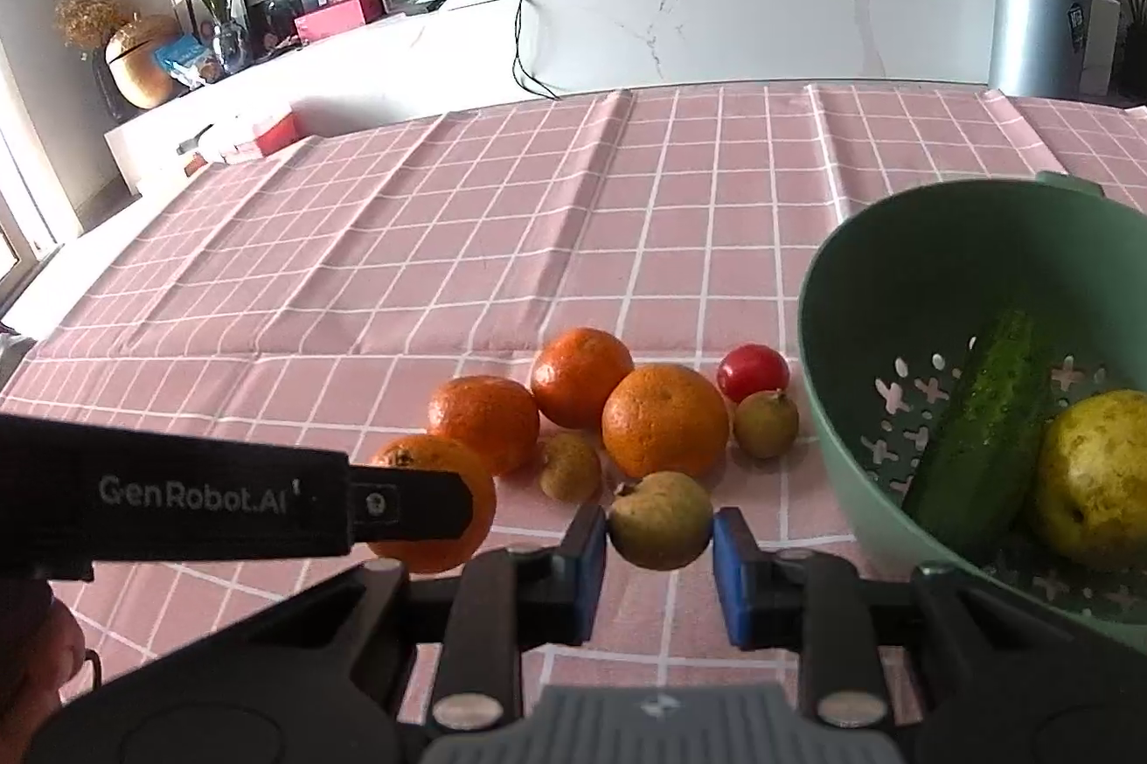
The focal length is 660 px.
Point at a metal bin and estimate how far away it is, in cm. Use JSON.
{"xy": [1040, 23], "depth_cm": 116.0}
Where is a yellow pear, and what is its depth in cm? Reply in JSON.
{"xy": [1111, 477], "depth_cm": 16.2}
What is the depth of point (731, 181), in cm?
41.4
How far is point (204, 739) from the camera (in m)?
0.044
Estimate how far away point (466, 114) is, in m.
0.568
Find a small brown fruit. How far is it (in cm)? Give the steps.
Location: (659, 520)
Edge pixels: (660, 471), (660, 571)
Size in pixels = 571 - 471 = 100 px
Physical size ≈ 2.1 cm
Distance = focal length * physical size / size in pixels = 660 * 2.1 / 100 = 13.9 cm
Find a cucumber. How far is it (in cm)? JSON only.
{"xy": [981, 423], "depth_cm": 18.2}
